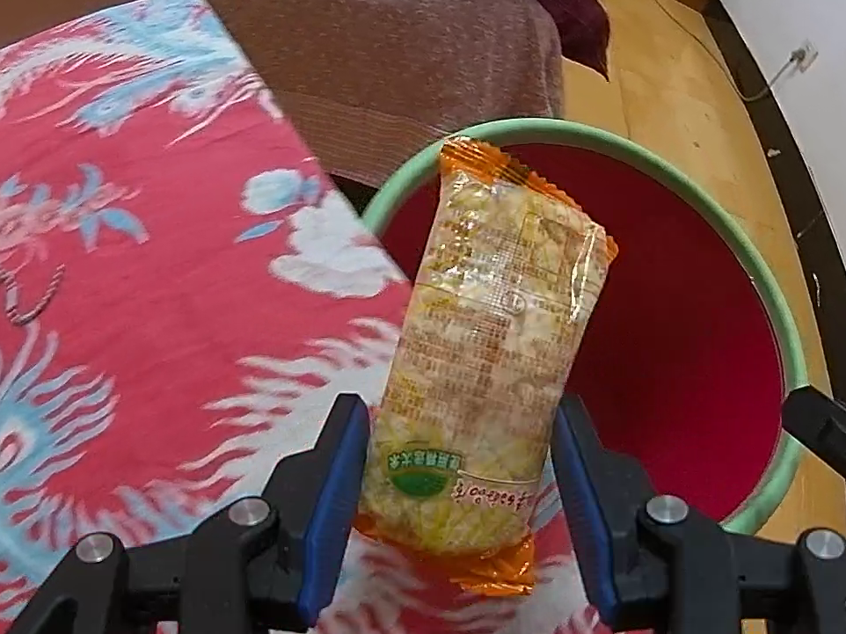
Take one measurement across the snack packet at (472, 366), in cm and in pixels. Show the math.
Real size ~ 3.8 cm
Edges: (396, 348), (563, 388)
Size in the image = sqrt((563 - 396)**2 + (388 - 348)**2) = 172 px
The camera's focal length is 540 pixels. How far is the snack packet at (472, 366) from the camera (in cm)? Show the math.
Depth = focal length * real size / size in the image = 540 * 3.8 / 172 = 11.9 cm
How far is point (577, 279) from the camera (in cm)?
12.4
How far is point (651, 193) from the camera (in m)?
0.311
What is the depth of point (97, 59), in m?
0.228
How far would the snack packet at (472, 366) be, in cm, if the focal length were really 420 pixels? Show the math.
Depth = focal length * real size / size in the image = 420 * 3.8 / 172 = 9.3 cm
